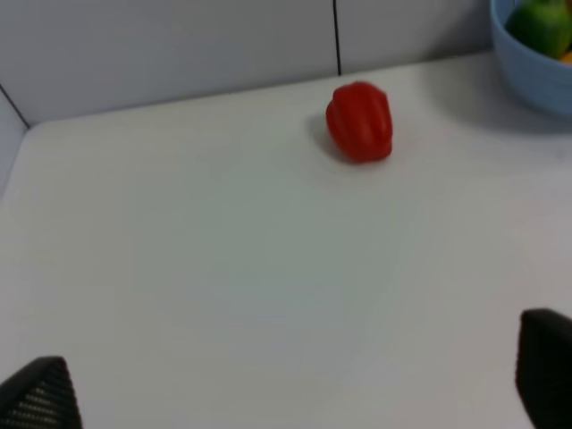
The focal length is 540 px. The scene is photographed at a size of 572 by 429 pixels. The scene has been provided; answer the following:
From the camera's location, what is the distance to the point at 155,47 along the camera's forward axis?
631 millimetres

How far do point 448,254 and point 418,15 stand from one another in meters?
0.30

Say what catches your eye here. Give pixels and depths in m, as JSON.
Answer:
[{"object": "pepper", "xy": [359, 121], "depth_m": 0.536}]

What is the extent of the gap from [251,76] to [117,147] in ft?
0.60

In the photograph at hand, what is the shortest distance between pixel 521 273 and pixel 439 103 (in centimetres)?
23.3

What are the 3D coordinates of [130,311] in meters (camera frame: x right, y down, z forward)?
(-0.137, 0.089, 0.484)

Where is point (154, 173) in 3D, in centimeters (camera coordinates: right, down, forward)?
(-14.4, -4.1, 59.8)

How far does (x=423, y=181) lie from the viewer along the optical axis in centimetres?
54.1

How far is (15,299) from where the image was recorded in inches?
20.03

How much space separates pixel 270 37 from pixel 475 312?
383 millimetres

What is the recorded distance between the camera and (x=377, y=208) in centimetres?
52.6

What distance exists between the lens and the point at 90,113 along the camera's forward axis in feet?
2.24

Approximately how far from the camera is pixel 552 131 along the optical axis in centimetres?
56.1

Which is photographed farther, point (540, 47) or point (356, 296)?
point (540, 47)

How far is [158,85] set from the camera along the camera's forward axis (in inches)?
26.19

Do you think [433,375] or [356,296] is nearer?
[433,375]

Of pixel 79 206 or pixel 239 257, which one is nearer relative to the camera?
pixel 239 257

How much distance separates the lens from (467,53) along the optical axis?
66.4 cm
